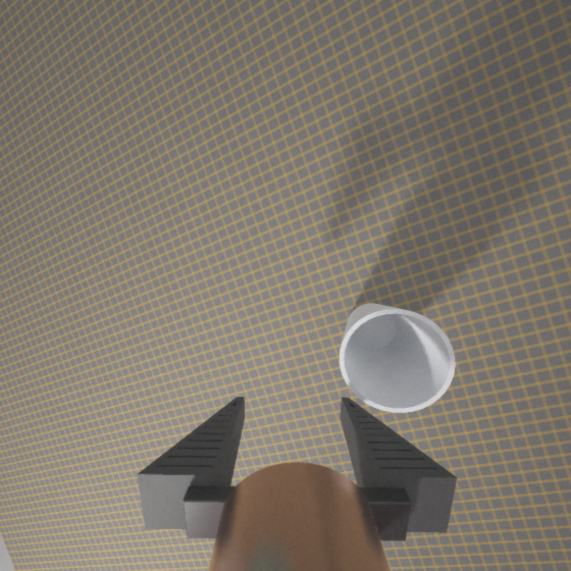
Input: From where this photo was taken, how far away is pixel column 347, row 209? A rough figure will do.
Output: ~221 mm.
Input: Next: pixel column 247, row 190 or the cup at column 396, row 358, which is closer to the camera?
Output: The cup at column 396, row 358.
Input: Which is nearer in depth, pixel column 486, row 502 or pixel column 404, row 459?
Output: Pixel column 404, row 459.
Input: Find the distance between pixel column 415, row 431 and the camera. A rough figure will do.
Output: ~228 mm.
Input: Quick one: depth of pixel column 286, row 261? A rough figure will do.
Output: ~239 mm.
